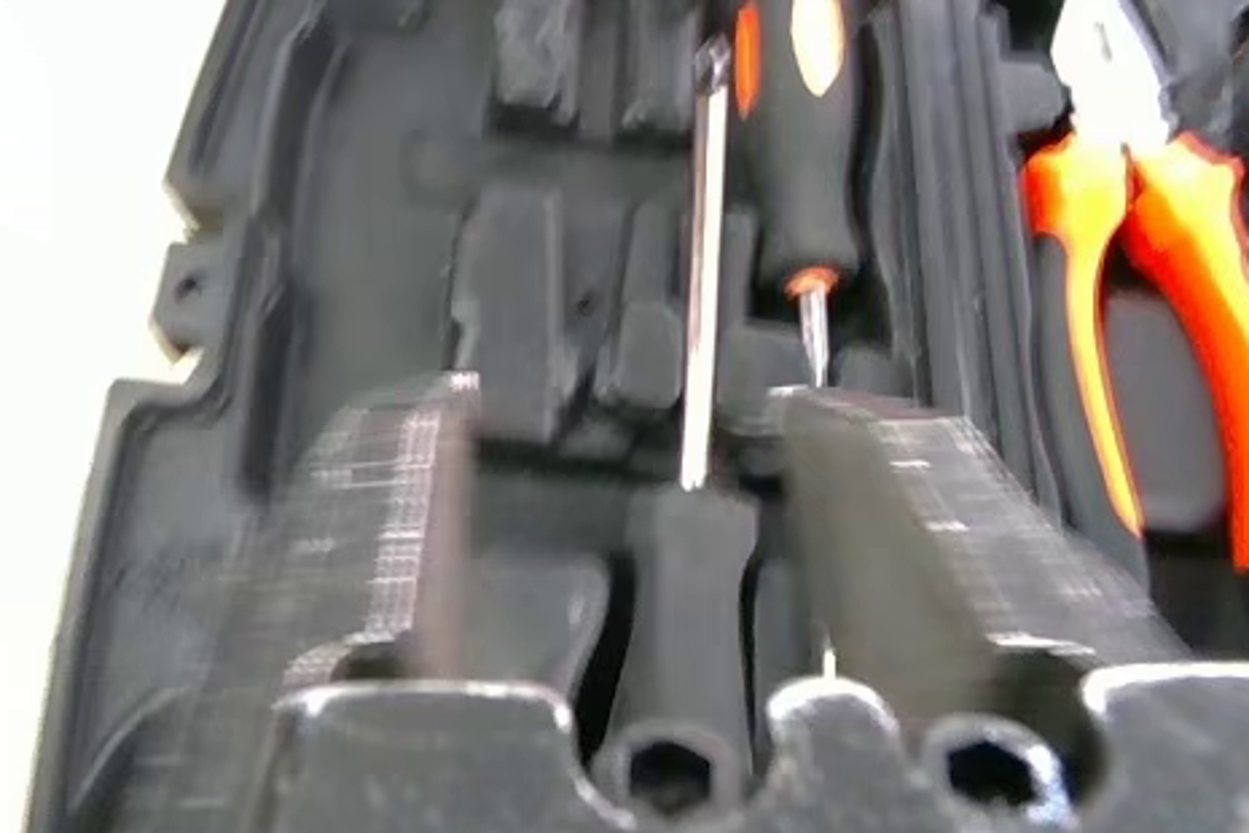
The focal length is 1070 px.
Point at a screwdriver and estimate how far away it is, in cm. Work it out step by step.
Position in the image: (791, 25)
Endpoints: (747, 164), (849, 161)
Apparent span = √((849 − 747)² + (164 − 161)²) = 102 px
Real span ≈ 1.9 cm
Depth = focal length × real span ÷ apparent span = 1070 × 1.9 ÷ 102 = 19.9 cm
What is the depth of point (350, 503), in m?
0.075
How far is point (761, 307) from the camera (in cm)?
20.0
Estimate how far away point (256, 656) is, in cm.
6.9
